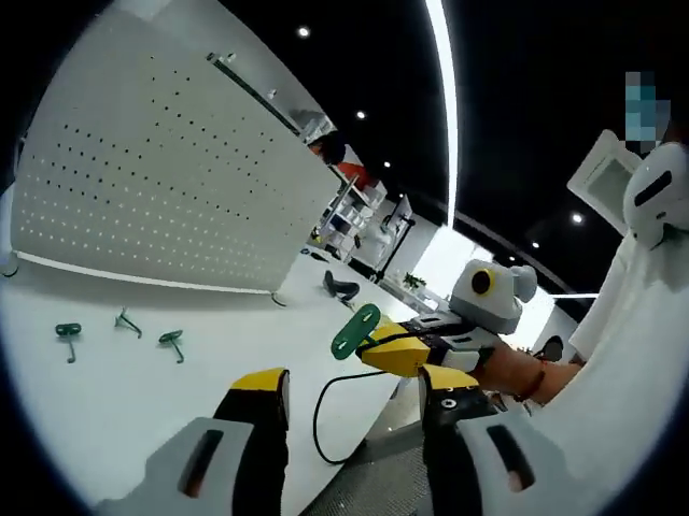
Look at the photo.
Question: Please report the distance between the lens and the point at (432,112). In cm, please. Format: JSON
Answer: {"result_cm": 238.6}

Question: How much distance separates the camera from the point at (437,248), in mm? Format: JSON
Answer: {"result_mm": 5528}

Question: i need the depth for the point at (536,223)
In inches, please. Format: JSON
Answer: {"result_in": 118.2}

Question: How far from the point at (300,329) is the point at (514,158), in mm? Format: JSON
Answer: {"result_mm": 3230}

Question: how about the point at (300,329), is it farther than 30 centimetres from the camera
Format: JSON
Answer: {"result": true}

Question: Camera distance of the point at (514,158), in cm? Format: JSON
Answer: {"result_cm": 219.1}

